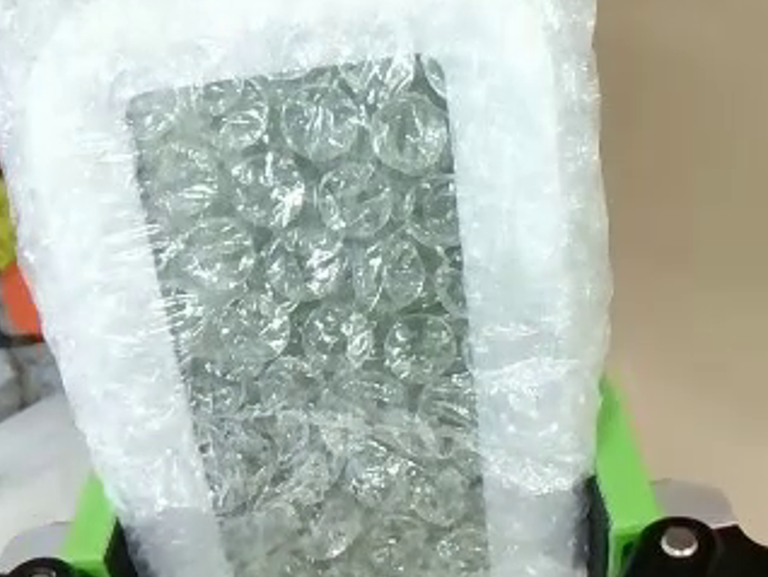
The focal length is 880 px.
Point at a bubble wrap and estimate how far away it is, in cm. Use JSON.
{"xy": [293, 126], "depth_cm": 10.2}
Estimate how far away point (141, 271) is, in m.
0.106
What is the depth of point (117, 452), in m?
0.113
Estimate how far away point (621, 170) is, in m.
0.453
